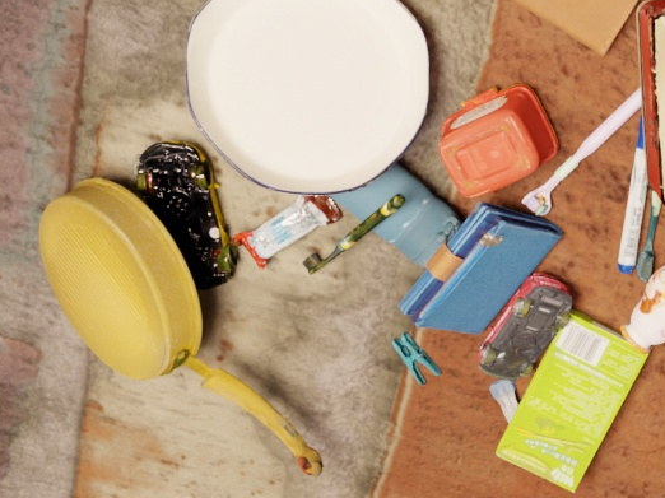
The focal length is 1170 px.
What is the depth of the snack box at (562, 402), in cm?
109.7
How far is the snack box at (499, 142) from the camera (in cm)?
100.8
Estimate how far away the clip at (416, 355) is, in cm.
113.5
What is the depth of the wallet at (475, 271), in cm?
105.1
